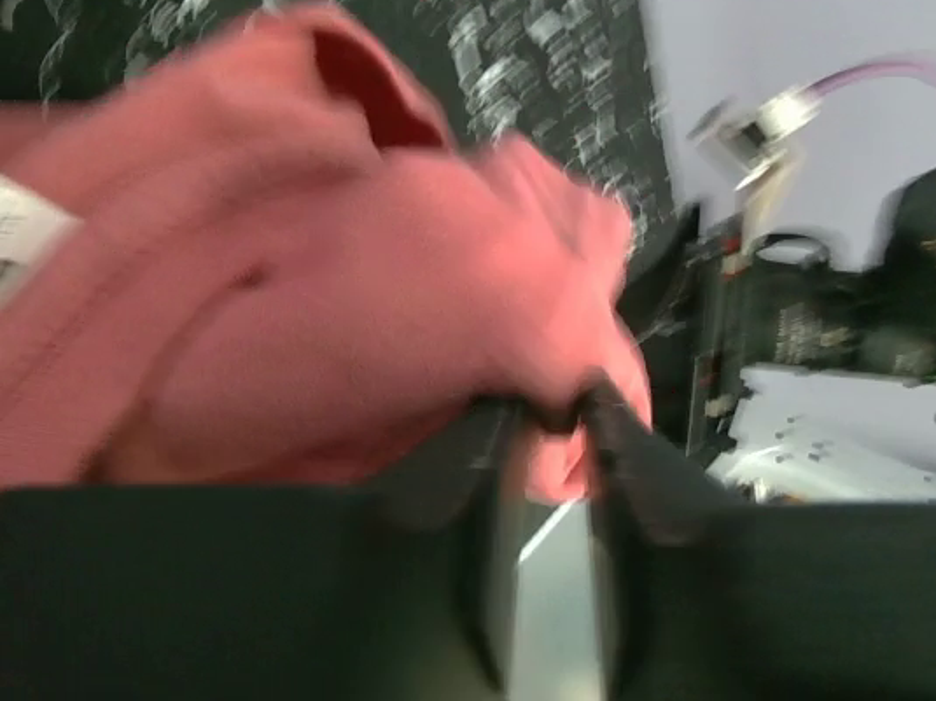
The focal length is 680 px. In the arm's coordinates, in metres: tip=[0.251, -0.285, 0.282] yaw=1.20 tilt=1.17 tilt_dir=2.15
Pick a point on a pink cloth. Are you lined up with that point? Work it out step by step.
Pink cloth: at (289, 285)
Spot straight below the gripper: (76, 316)
Gap right in the picture ≈ -0.045 m (measured parallel to the ground, though from here the point appears right of the landing spot)
Gap up in the picture ≈ 0.020 m
Picture right, in the arm's axes = (cos(yaw), sin(yaw)) = (cos(1.20), sin(1.20)) = (0.362, 0.932)
Picture up, in the arm's axes = (-sin(yaw), cos(yaw)) = (-0.932, 0.362)
Move = gap right * picture right + gap up * picture up = -0.045 * (0.362, 0.932) + 0.020 * (-0.932, 0.362) = (-0.035, -0.035) m
New position = tip + move = (0.251, -0.285) + (-0.035, -0.035) = (0.216, -0.320) m
Distance to move = sqrt((-0.035)^2 + (-0.035)^2) = 0.049 m
Lined up (within 0.02 m)? 0.049 >= 0.02, so no
